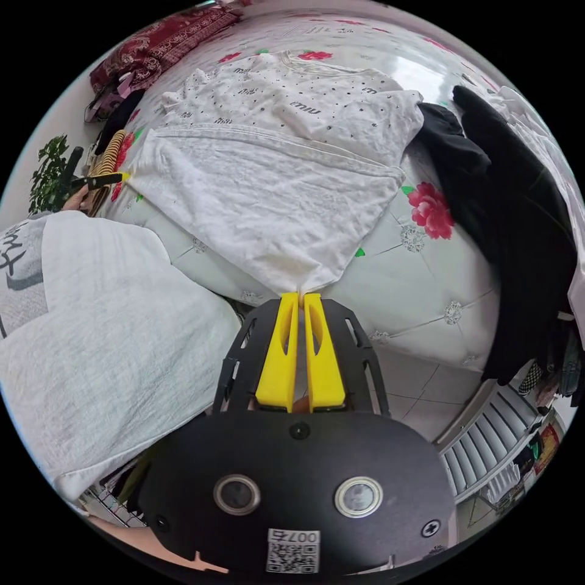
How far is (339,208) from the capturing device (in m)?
0.169

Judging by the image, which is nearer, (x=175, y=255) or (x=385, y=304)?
(x=385, y=304)

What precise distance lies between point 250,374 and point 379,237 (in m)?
0.186

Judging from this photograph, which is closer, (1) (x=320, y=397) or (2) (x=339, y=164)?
(1) (x=320, y=397)

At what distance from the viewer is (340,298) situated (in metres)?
0.193

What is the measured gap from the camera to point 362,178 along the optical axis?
158mm

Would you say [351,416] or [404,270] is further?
[404,270]

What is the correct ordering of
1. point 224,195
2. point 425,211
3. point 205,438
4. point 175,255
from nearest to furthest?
1. point 205,438
2. point 425,211
3. point 224,195
4. point 175,255

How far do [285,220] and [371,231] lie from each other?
3.83 inches

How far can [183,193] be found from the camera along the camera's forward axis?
191mm

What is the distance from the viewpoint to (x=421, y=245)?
0.533 ft

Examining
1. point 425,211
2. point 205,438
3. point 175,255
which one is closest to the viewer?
point 205,438

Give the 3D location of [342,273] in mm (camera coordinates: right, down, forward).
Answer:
(52, -28, 176)

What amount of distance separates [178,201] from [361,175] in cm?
25.4

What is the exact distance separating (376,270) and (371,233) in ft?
0.142

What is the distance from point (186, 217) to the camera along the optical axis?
19.6 cm

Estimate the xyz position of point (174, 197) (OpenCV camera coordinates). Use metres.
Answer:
(-0.182, -0.157, 0.197)

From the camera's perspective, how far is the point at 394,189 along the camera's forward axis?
0.156 metres

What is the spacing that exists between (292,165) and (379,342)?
0.248 m

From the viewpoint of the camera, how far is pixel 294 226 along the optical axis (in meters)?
0.178

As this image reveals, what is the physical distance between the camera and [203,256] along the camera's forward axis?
0.711ft

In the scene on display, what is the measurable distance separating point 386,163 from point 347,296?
0.568 feet

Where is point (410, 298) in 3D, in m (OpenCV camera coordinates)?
(0.139, -0.001, 0.175)
